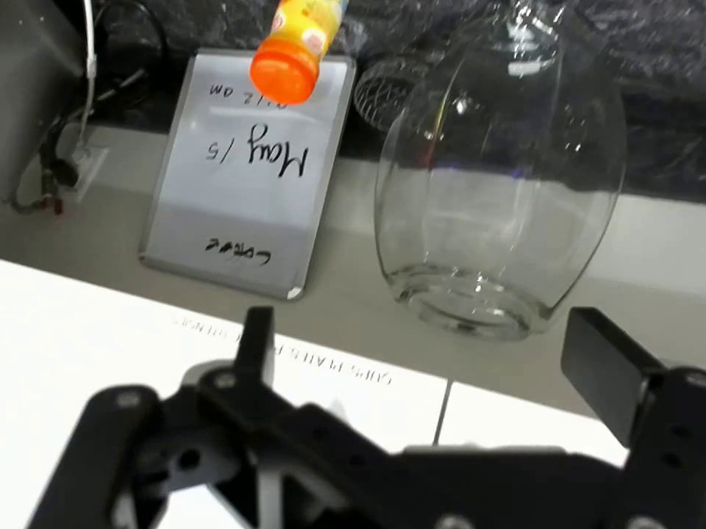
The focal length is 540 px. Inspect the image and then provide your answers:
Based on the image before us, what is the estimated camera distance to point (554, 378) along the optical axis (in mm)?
630

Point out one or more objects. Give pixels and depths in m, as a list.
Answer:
- door (31, 367): 0.400 m

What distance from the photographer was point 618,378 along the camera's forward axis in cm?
13.6

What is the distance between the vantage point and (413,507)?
7.3 centimetres

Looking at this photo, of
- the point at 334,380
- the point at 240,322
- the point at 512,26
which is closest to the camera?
the point at 334,380

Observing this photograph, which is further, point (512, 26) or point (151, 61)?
point (151, 61)

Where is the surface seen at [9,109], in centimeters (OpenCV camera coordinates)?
(-51.3, -23.2, 77.3)

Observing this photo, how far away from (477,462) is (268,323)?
0.07 meters

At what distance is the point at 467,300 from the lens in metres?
0.53

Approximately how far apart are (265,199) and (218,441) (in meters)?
0.68

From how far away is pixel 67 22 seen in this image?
838 millimetres

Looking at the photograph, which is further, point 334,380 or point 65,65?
point 65,65

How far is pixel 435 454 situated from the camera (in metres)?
0.10

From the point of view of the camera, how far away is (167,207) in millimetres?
805

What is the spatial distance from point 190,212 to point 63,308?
0.39 meters

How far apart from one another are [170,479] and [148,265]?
743 mm

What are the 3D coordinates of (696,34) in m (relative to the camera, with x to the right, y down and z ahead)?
(0.346, -0.233, 0.573)

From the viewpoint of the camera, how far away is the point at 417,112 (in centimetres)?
57.9
